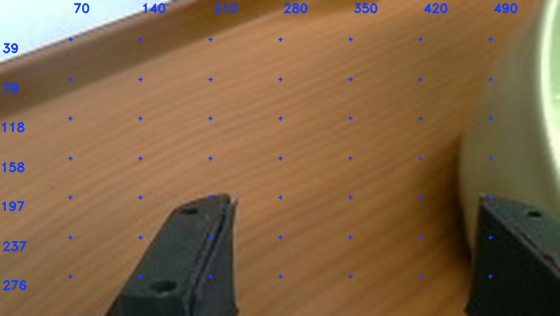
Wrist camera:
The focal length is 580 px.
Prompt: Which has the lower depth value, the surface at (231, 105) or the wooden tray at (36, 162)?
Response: the wooden tray at (36, 162)

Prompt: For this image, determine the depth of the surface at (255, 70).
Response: It's roughly 221 mm from the lens.

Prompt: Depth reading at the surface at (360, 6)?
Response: The camera is 249 mm from the surface at (360, 6).

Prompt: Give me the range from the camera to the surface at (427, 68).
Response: Maybe 248 mm.

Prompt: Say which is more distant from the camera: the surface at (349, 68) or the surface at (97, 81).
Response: The more distant is the surface at (349, 68).

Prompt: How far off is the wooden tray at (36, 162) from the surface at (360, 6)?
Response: My estimate is 144 mm.

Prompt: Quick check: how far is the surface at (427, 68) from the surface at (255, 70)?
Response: That's roughly 77 mm.

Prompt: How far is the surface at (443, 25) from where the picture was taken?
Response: Approximately 259 mm.

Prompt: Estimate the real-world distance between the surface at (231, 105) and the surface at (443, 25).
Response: That's roughly 108 mm.

